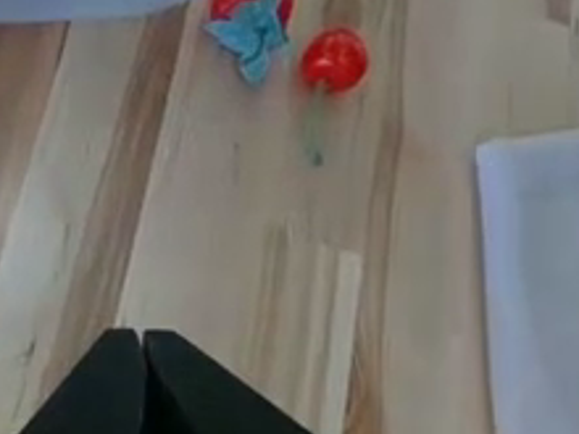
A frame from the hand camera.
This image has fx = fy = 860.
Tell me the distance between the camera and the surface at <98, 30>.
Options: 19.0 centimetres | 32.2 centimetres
32.2 centimetres
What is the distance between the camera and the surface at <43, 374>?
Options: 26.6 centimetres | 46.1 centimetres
26.6 centimetres
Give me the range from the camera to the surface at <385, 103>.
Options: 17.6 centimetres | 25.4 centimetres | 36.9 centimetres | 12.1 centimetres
36.9 centimetres
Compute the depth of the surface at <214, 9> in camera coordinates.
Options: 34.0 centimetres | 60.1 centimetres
34.0 centimetres
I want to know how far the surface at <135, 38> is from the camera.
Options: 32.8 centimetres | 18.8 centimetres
32.8 centimetres
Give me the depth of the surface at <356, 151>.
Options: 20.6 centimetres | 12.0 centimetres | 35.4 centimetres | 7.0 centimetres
35.4 centimetres
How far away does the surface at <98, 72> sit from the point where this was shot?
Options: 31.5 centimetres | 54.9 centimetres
31.5 centimetres
